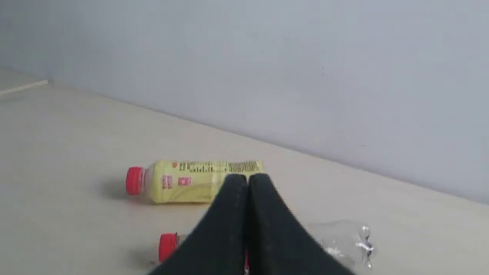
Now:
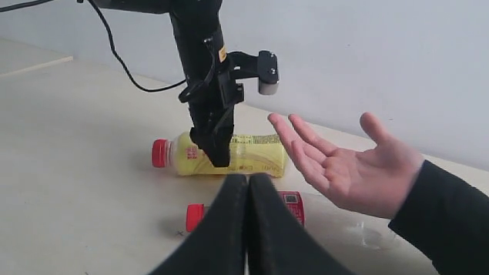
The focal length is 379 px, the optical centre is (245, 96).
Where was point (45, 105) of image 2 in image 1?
[16, 130]
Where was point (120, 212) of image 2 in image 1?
[91, 243]
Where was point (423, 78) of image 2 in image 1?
[393, 105]
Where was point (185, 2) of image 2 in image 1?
moved
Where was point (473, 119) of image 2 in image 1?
[441, 146]
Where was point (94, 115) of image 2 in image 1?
[67, 141]
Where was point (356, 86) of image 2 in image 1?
[330, 113]
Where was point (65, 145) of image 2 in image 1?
[36, 173]
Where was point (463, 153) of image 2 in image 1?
[432, 179]
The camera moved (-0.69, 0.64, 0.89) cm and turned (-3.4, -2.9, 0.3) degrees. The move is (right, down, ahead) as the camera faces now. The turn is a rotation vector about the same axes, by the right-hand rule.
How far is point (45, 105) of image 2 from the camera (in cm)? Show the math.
Same point in image 1: (16, 130)
Lens distortion: small
With the camera's turn undone = (16, 130) rotated by (3.4, 2.9, -0.3) degrees = (42, 108)
Disparity in x = 42 - 45 = -3 px, too small to triangulate
Estimated depth: about 75.2 cm
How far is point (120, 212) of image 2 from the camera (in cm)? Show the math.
Same point in image 1: (91, 243)
Lens distortion: small
With the camera's turn undone = (91, 243) rotated by (3.4, 2.9, -0.3) degrees = (116, 216)
Disparity in x = 116 - 120 = -4 px, too small to triangulate
Estimated depth: about 48.1 cm
